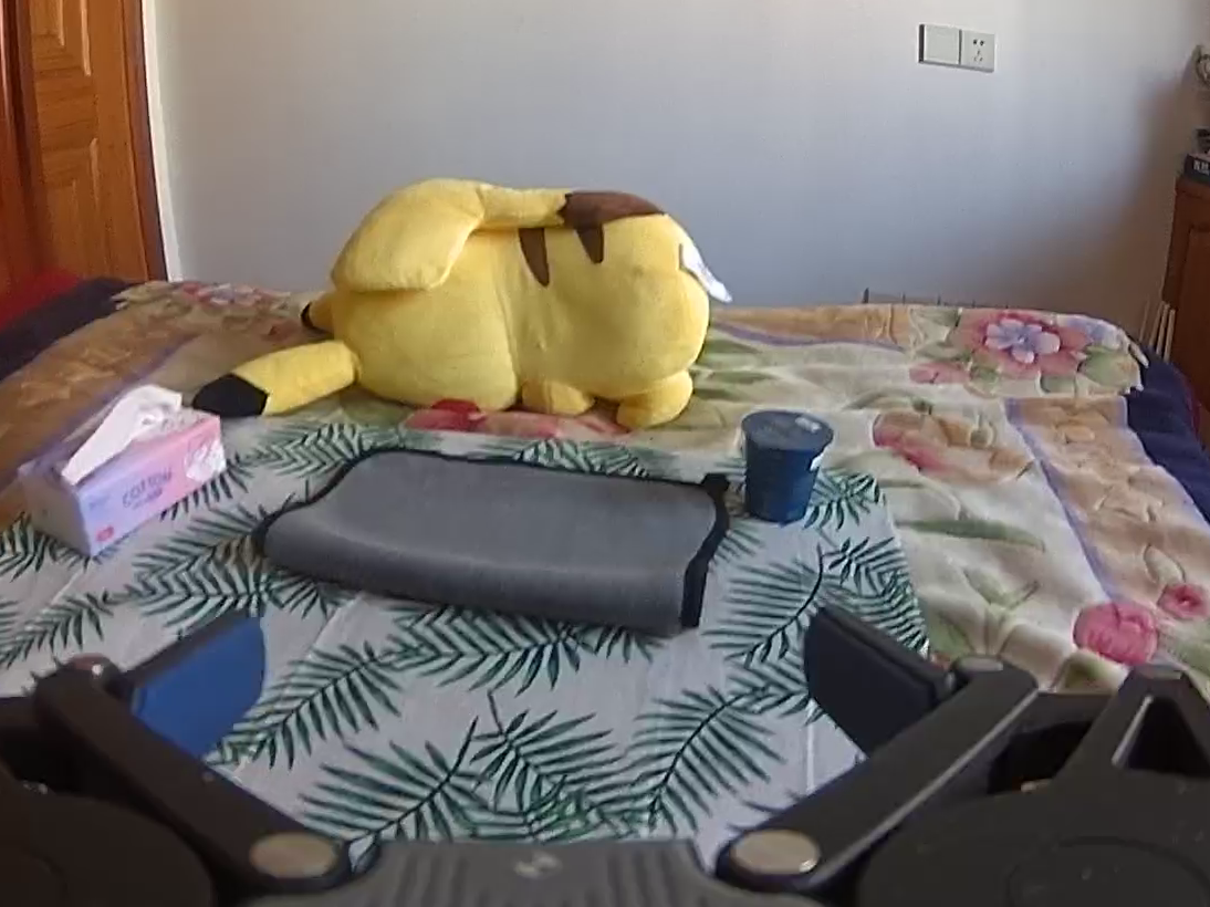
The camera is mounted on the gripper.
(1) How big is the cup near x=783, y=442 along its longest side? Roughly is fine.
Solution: 81mm
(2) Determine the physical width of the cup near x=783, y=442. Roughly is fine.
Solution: 52mm
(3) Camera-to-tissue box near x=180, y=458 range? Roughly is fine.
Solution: 585mm
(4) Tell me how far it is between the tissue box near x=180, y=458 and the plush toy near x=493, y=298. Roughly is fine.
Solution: 329mm
